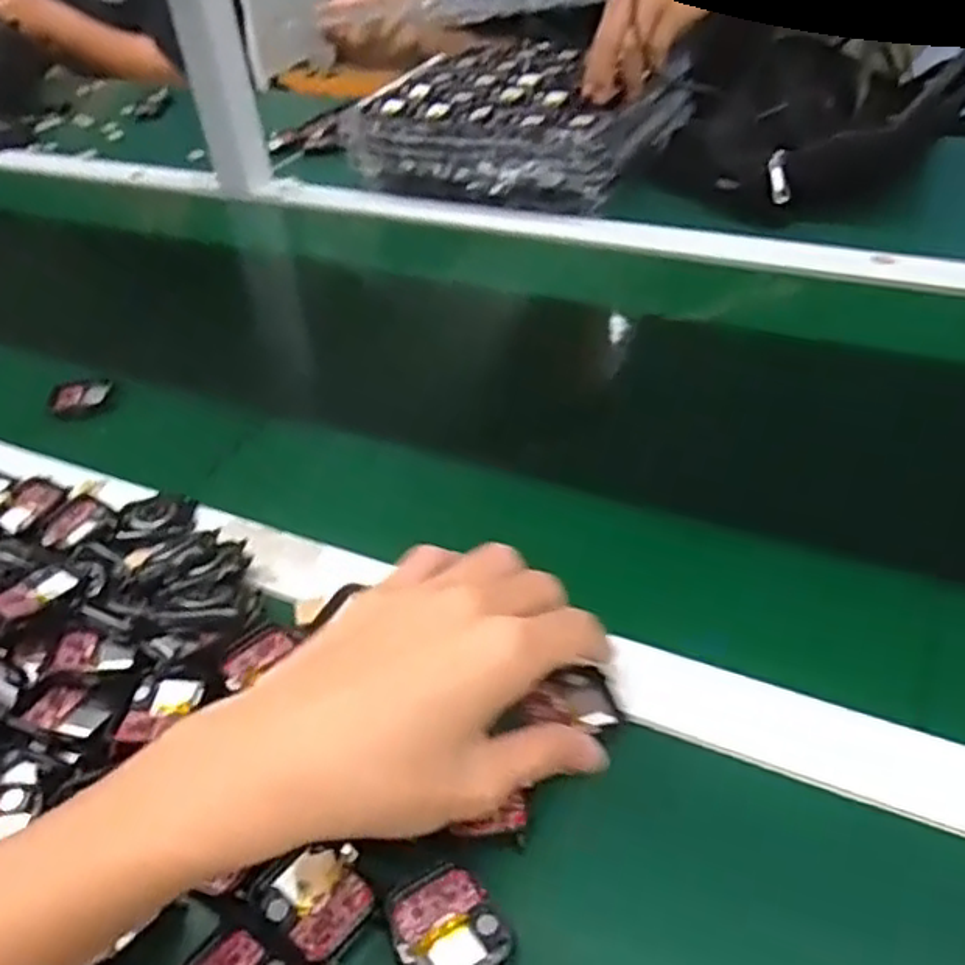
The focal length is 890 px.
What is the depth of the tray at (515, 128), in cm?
89.7
